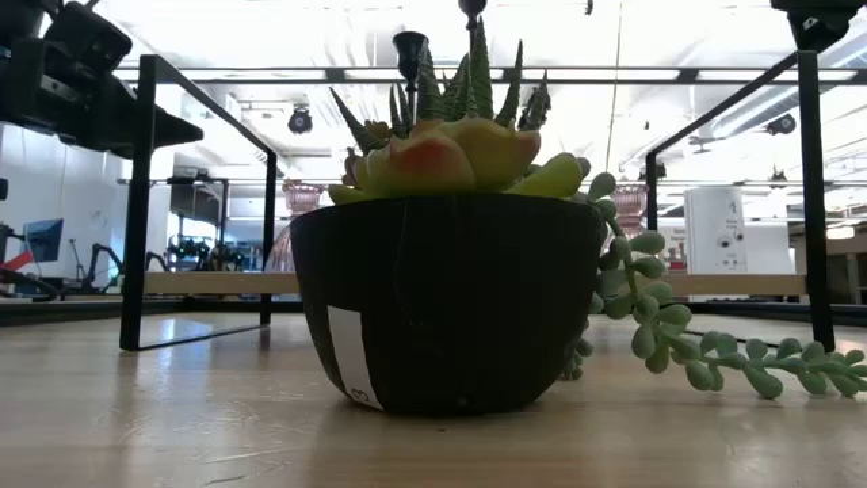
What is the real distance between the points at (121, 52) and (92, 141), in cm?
10.8
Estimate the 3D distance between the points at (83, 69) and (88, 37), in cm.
3.2
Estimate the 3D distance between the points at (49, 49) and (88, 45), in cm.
7.9
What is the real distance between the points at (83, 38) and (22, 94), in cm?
9.6
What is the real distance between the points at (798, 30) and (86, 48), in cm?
70.6
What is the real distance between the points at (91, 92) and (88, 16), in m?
0.068
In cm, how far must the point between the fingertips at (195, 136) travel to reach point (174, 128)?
1.8
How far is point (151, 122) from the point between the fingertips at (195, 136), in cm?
3.6
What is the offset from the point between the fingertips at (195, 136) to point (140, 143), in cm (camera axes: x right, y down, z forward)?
-3.8, 1.1, -2.1
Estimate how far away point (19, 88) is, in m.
0.304
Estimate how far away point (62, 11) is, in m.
0.367
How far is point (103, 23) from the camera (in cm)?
37.4
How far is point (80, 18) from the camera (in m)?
0.370
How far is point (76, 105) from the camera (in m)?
0.358
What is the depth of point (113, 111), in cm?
38.4
